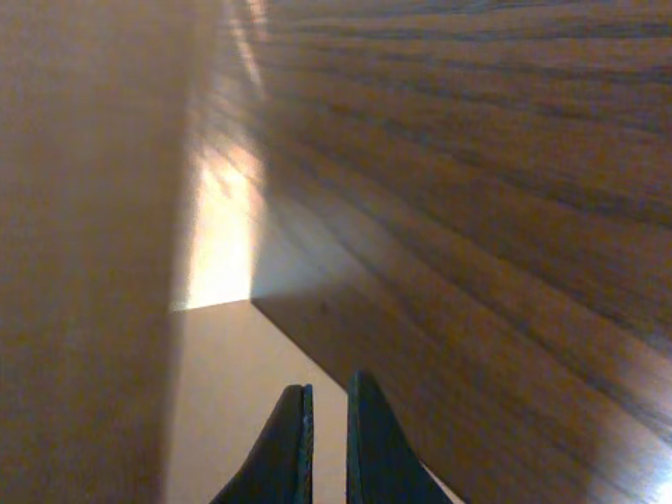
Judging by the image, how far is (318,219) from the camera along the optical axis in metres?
0.19

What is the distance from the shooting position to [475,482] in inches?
5.12

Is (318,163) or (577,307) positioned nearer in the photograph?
(577,307)

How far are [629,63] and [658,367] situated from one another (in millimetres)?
57

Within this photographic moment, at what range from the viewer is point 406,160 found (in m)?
0.14

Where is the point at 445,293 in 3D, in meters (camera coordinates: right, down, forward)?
(0.031, 0.012, 0.132)

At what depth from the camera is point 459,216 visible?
12.5 centimetres

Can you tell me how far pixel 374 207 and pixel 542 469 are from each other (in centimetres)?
8.8

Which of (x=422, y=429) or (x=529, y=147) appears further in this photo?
(x=422, y=429)

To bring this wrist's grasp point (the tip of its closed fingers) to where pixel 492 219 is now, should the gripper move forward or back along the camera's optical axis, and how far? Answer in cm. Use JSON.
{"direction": "forward", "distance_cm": 2.2}

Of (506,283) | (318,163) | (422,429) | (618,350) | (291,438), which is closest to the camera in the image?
(291,438)

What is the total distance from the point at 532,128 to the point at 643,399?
0.06 metres

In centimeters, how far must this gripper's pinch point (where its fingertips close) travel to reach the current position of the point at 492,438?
5.7

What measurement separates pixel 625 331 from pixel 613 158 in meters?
0.03

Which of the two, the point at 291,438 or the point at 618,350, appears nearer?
the point at 291,438

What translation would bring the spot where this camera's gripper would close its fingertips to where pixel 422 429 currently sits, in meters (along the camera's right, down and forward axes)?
(0.032, 0.022, 0.052)

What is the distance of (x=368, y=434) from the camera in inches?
2.74

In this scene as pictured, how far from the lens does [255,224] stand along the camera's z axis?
236 millimetres

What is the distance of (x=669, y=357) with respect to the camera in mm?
87

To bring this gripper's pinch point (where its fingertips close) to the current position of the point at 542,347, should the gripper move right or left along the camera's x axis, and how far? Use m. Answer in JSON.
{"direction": "right", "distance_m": 0.053}

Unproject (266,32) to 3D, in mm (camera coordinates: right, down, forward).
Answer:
(-32, -100, 204)

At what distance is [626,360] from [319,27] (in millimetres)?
144

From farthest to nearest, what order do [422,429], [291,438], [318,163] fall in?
1. [318,163]
2. [422,429]
3. [291,438]

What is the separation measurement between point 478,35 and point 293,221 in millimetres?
112

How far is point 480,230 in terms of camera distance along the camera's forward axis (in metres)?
0.12

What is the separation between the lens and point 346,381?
0.18 metres

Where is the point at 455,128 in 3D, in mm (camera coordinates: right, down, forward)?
(32, -33, 122)
